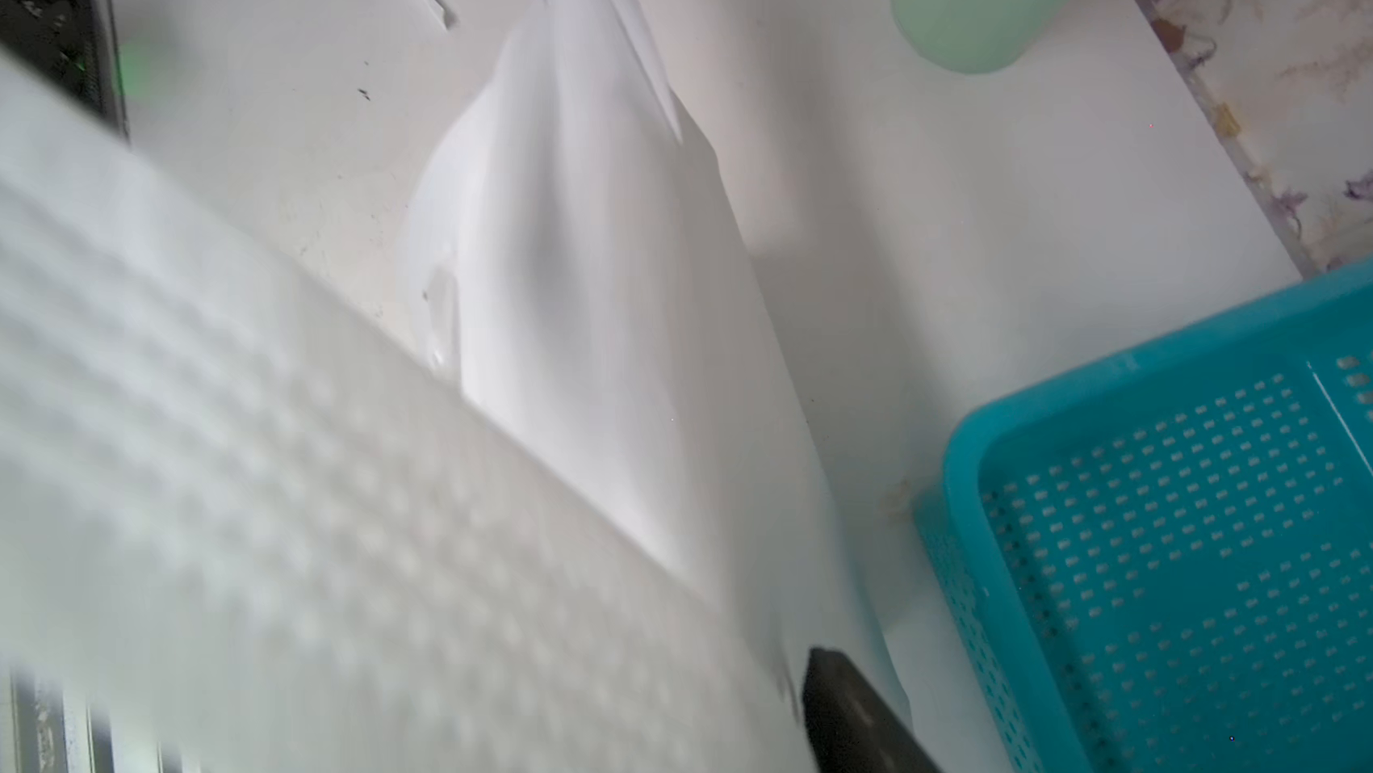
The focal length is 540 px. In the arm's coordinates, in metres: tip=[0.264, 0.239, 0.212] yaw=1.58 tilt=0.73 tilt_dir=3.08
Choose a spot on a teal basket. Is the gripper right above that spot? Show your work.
Teal basket: pixel (1165, 523)
Where the gripper would land: (624, 577)
Gap right in the picture: about 0.317 m
Gap up in the picture: about 0.028 m
Picture right, in the arm's axes = (cos(yaw), sin(yaw)) = (cos(1.58), sin(1.58)) = (-0.009, 1.000)
Picture up, in the arm's axes = (-sin(yaw), cos(yaw)) = (-1.000, -0.009)
Move = gap right * picture right + gap up * picture up = 0.317 * (-0.009, 1.000) + 0.028 * (-1.000, -0.009) = (-0.031, 0.317) m
New position = tip + move = (0.264, 0.239) + (-0.031, 0.317) = (0.233, 0.556) m
Length of the move = sqrt((-0.031)^2 + 0.317^2) = 0.319 m
Lined up (within 0.02 m)? 0.319 >= 0.02, so no
